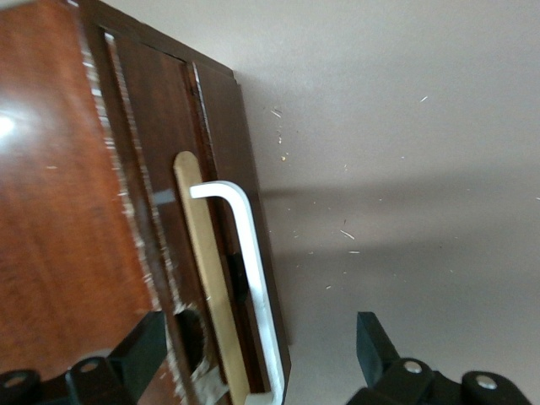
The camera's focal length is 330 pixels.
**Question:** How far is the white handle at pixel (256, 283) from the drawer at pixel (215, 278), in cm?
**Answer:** 2.7

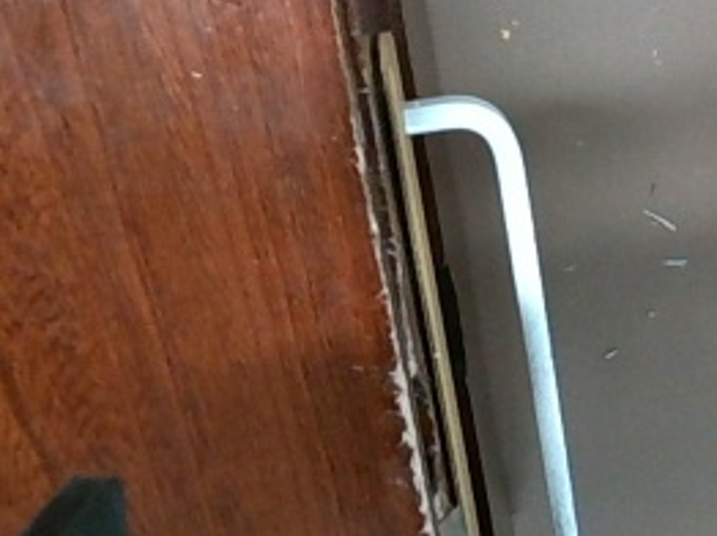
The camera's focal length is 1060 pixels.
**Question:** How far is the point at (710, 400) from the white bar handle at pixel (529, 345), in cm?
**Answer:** 20.3

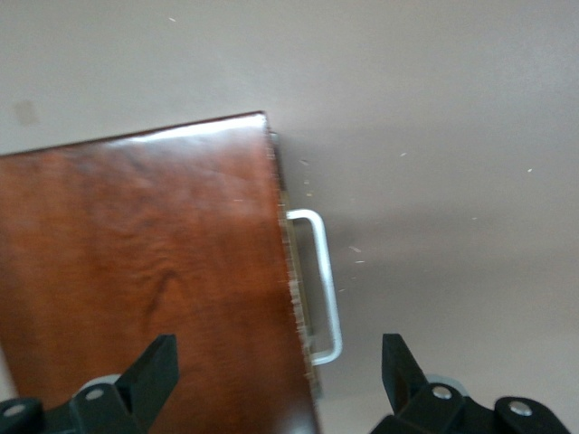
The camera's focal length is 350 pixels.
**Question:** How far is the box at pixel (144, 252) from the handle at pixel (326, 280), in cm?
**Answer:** 17.3

